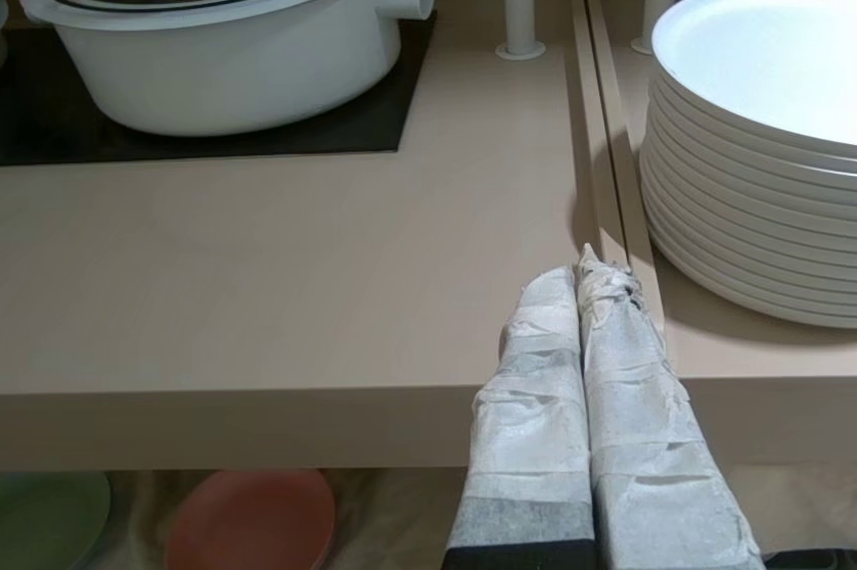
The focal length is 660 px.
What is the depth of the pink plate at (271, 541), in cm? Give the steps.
Physical size ≈ 18.9 cm
Edge pixels: (166, 543), (330, 541)
Size in the image = sqrt((330 - 166)^2 + (543 - 541)^2) = 164 px
Distance from the camera = focal length * physical size / size in the image = 660 * 18.9 / 164 = 76.1 cm
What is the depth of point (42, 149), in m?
0.60
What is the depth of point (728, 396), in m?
0.38
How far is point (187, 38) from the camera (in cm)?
52.3
